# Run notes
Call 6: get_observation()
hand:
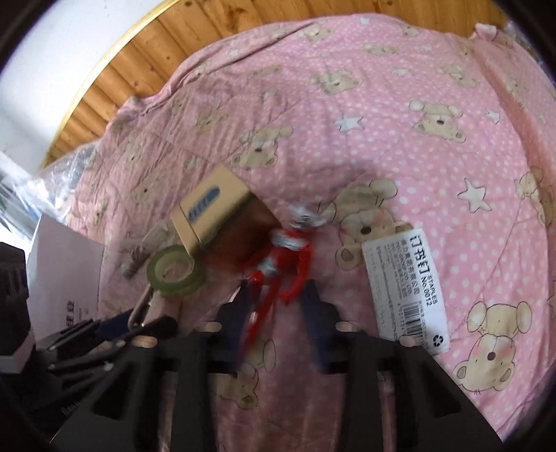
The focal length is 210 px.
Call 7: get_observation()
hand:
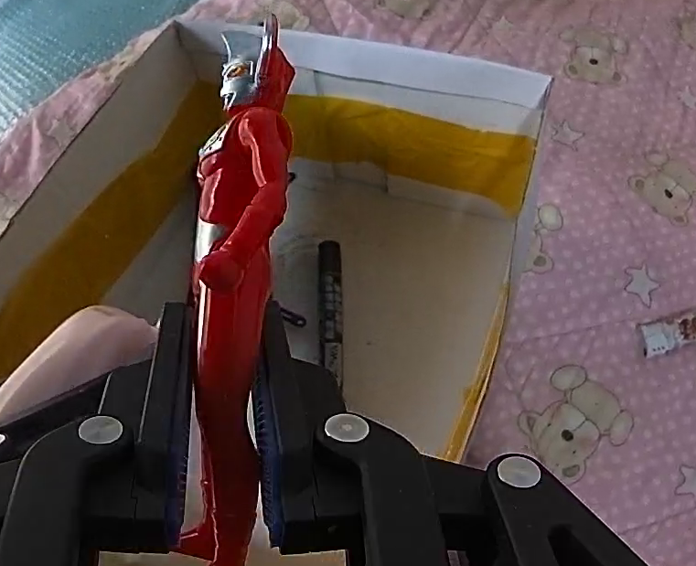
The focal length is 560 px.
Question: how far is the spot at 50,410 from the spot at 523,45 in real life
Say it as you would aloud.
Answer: Four hundred twenty-nine millimetres

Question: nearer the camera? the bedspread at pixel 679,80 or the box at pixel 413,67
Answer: The box

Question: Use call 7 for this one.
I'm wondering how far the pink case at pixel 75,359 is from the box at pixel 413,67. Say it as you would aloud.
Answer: Two hundred fourteen millimetres

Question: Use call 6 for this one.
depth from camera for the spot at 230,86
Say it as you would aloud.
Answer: Two hundred eighty-three millimetres

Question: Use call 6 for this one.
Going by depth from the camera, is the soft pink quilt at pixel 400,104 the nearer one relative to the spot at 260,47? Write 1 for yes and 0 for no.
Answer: 1

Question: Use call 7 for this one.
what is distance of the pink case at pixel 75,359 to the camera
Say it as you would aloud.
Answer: One hundred thirty-seven millimetres

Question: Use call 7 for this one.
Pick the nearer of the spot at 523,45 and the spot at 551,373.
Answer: The spot at 551,373

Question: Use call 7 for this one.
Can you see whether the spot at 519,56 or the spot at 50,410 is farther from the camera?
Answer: The spot at 519,56

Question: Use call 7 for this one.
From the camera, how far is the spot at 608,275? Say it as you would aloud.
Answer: Three hundred twenty-eight millimetres

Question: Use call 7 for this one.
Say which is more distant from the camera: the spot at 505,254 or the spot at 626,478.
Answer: The spot at 505,254

